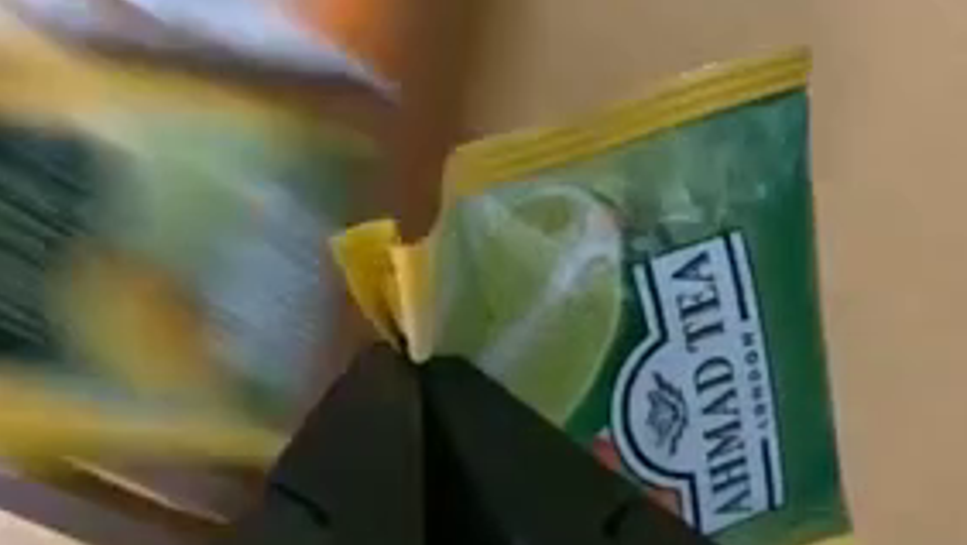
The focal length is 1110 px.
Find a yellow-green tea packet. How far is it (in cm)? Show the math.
Location: (108, 330)
Edge pixels: (82, 452), (163, 73)
Span in the image = √((163 − 82)² + (452 − 73)²) = 388 px
Actual span ≈ 6.9 cm
Depth = focal length × actual span / span in the image = 1110 × 6.9 / 388 = 19.7 cm
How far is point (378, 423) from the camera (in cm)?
8.6
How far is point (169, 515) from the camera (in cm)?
19.7
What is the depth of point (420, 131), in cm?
20.2
